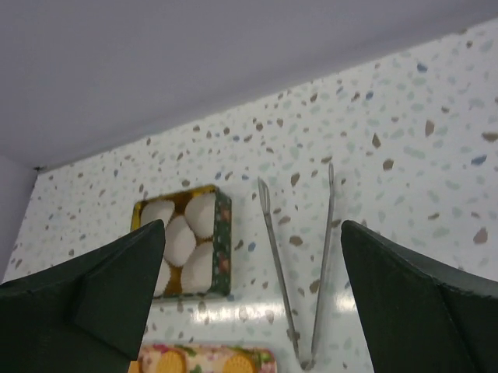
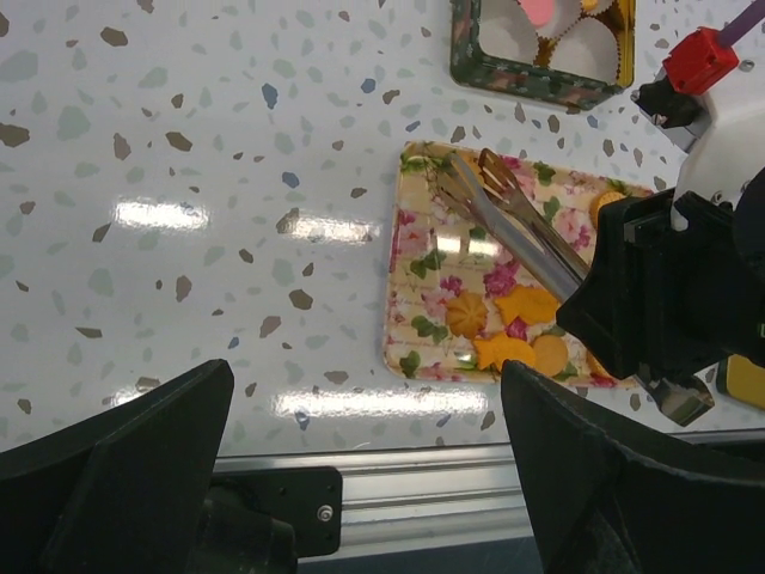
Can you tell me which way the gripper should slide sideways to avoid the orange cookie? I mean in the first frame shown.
Right
